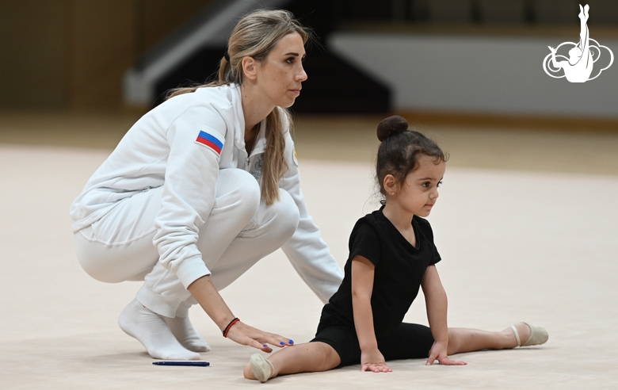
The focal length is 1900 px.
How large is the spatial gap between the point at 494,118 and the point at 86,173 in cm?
1414

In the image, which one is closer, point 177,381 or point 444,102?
point 177,381

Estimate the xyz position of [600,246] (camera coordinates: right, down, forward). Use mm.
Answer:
(1294, 231, 8430)

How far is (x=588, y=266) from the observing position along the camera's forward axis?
7.47 m

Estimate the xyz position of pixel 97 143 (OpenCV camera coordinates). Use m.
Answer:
(-2.14, -0.52, 19.16)

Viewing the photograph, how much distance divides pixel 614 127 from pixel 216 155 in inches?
851

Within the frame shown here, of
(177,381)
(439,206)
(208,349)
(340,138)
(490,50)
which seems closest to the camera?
(177,381)

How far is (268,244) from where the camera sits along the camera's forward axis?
489cm

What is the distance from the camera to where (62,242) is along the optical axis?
8.27m

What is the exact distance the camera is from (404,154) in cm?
449

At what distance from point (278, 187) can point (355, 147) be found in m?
14.5

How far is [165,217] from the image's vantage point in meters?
4.38

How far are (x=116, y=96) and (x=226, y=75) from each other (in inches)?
1077

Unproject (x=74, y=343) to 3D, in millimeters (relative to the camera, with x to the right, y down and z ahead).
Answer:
(-613, 389, 4965)

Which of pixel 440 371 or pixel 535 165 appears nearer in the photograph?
pixel 440 371

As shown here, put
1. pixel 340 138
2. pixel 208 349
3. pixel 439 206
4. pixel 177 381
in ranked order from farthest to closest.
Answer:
pixel 340 138
pixel 439 206
pixel 208 349
pixel 177 381

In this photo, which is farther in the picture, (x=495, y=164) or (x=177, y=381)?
(x=495, y=164)

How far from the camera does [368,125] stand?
26.2 meters

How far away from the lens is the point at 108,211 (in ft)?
15.9

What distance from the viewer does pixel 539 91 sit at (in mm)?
27031

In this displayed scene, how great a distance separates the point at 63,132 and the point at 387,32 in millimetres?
8654

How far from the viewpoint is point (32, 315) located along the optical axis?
560cm

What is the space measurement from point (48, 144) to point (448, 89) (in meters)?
10.8
